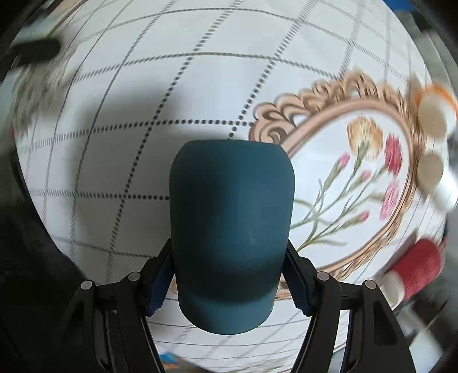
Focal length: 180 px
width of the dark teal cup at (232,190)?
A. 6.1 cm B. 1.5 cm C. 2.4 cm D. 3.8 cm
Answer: A
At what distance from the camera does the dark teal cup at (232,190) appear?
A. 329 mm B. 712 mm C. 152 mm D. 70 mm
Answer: D
